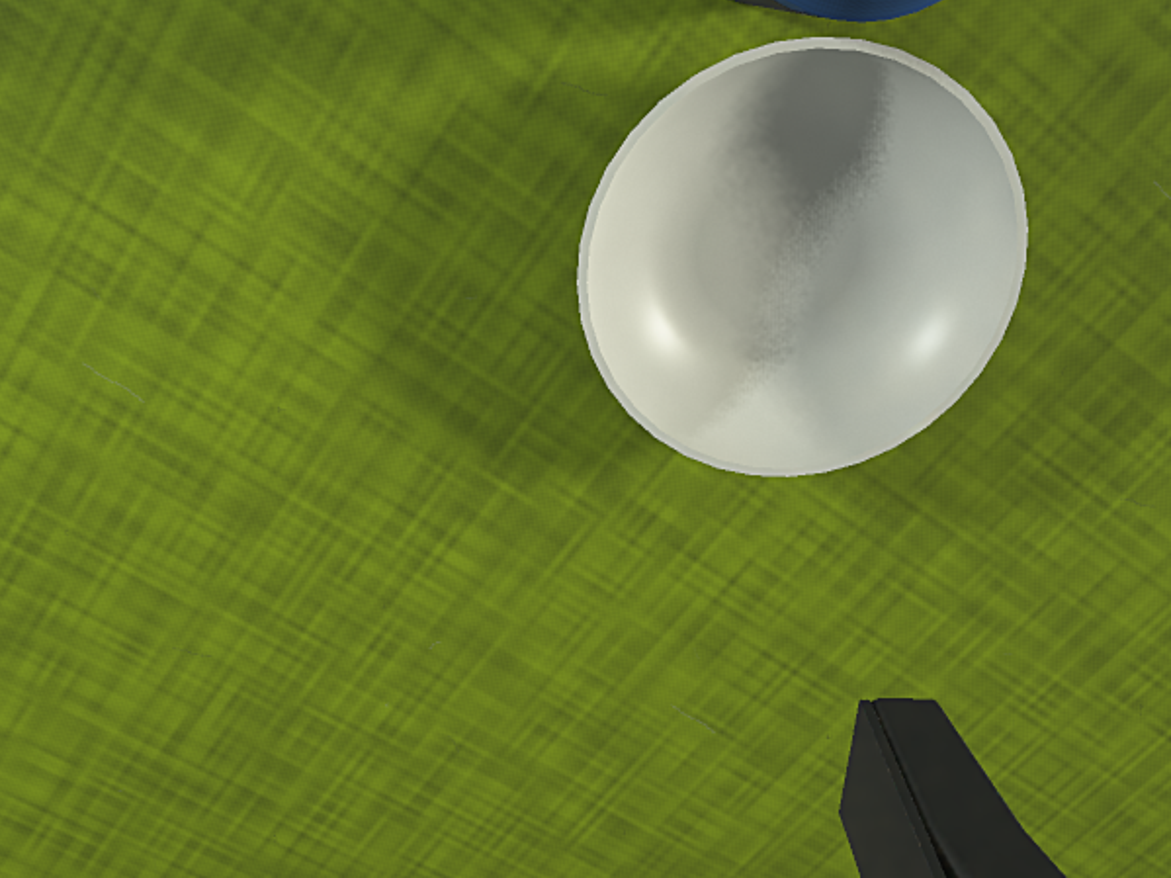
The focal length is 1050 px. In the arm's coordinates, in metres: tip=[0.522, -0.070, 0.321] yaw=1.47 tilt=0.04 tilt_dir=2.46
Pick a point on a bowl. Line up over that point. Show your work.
Bowl: pixel (802, 257)
Going straight down, the gripper lands at: (472, 212)
Error right in the image ≈ 0.110 m
Error up in the image ≈ -0.012 m
Image right, in the arm's axes = (cos(yaw), sin(yaw)) = (cos(1.47), sin(1.47)) = (0.101, 0.995)
Image up, in the arm's axes = (-sin(yaw), cos(yaw)) = (-0.995, 0.101)
Move = error right * image right + error up * image up = 0.110 * (0.101, 0.995) + (-0.012) * (-0.995, 0.101) = (0.023, 0.108) m
New position = tip + move = (0.522, -0.070) + (0.023, 0.108) = (0.545, 0.038) m
Distance to move = sqrt(0.023^2 + 0.108^2) = 0.110 m
Lined up already (within 0.02 m)? 0.110 >= 0.02, so no
